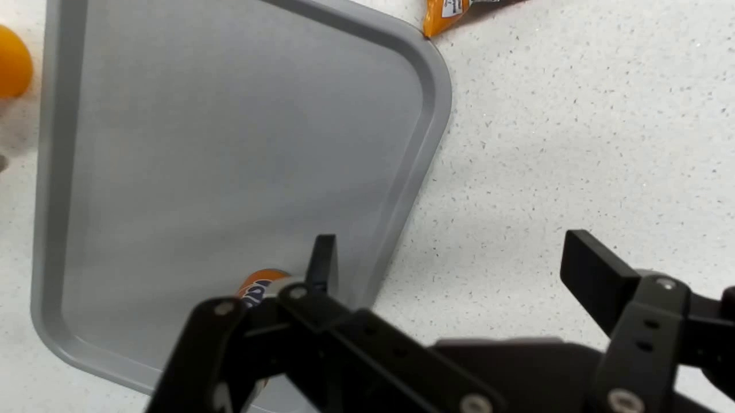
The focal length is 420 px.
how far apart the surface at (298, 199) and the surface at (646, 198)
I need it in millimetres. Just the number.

273

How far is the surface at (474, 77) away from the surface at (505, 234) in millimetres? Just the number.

128

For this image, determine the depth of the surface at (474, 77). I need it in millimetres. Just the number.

305

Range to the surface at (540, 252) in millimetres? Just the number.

344

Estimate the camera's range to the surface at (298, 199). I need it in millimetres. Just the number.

352

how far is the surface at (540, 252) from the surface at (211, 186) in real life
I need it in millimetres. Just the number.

281

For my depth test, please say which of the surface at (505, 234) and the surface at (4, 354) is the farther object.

surface at (4, 354)

